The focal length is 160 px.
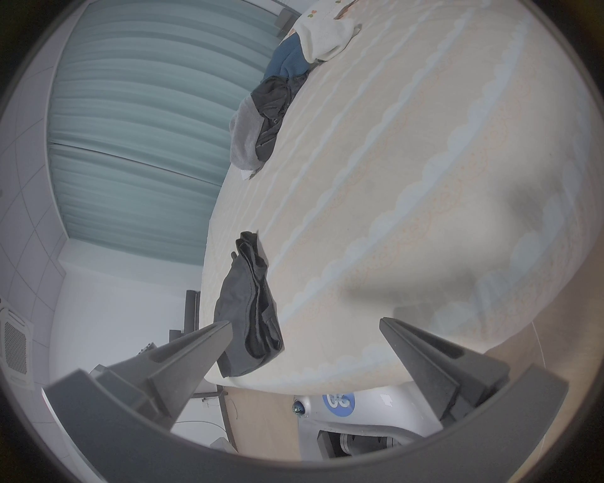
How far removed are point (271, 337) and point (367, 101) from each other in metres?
0.31

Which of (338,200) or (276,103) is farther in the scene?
(276,103)

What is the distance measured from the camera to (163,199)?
58.58 inches

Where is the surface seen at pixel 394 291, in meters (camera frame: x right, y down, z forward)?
(0.060, 0.032, 0.096)

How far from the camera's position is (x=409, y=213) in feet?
0.32

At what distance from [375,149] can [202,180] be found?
188.4 cm

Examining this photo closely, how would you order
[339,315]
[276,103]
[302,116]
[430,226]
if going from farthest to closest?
[276,103]
[302,116]
[339,315]
[430,226]

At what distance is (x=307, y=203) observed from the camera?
0.20 m

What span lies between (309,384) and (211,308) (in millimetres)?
632

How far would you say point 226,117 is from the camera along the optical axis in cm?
115.1

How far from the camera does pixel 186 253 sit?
2.21 metres

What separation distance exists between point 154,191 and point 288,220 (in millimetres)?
2049

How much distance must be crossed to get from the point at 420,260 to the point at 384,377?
8.3 cm

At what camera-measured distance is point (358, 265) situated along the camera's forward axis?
0.403ft

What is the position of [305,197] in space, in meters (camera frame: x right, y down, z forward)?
(0.005, -0.057, 0.205)

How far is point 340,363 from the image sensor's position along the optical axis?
0.11 m

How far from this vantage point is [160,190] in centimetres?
140.2

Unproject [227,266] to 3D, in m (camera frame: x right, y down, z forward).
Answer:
(-0.228, 0.075, 0.475)

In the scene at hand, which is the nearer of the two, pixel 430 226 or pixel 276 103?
pixel 430 226

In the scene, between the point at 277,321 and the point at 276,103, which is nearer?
the point at 277,321

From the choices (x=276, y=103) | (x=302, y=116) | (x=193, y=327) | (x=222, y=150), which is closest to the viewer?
(x=302, y=116)

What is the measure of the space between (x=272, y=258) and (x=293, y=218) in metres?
0.07

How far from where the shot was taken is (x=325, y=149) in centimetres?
19.2
